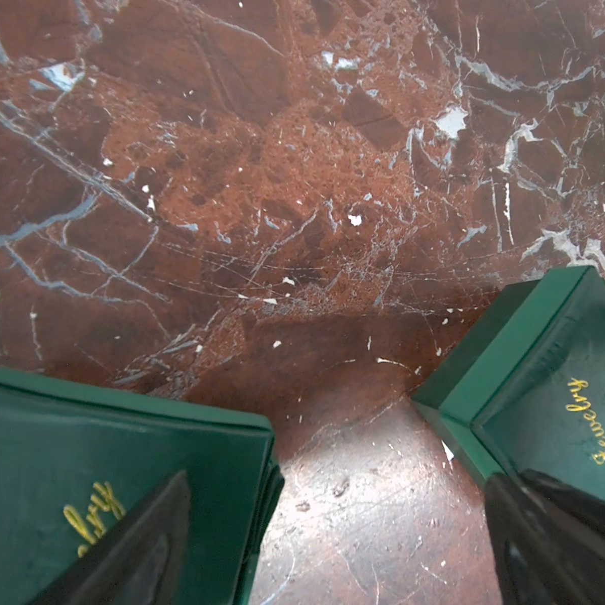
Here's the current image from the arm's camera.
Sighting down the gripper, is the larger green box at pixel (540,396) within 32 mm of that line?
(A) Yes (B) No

B

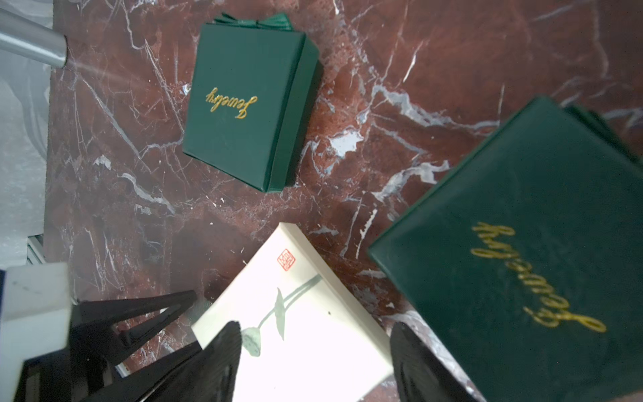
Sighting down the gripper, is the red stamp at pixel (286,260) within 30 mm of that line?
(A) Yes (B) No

A

